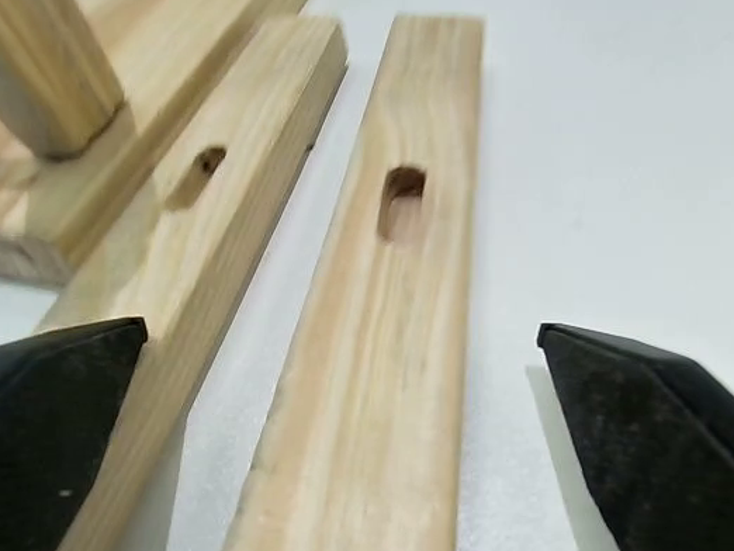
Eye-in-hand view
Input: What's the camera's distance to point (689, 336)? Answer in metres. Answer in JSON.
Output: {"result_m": 0.110}
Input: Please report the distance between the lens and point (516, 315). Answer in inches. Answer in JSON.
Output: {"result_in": 4.6}
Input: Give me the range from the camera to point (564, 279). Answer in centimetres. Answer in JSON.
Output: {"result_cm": 12.3}
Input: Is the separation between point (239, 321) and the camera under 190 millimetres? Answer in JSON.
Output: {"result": true}
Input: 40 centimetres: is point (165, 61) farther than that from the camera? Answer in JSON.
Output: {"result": false}
